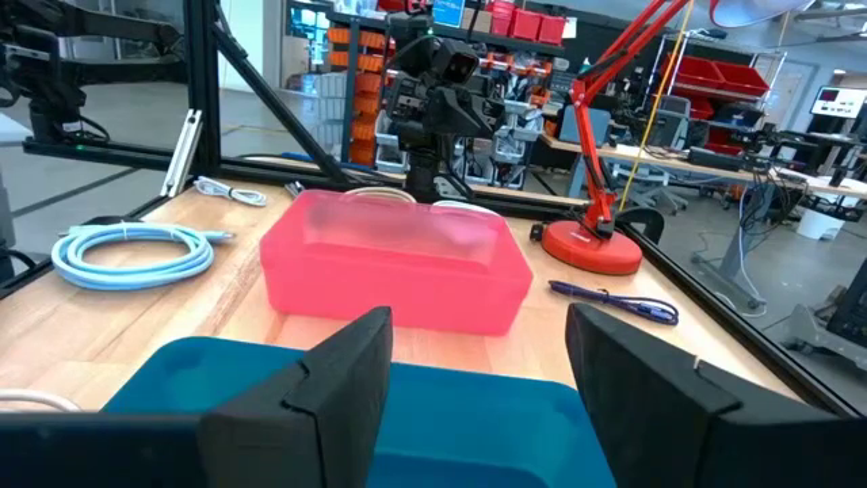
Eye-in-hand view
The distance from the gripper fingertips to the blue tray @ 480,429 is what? Close to 0.186 m.
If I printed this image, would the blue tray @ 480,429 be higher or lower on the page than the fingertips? In the image, the blue tray @ 480,429 appears lower than the fingertips.
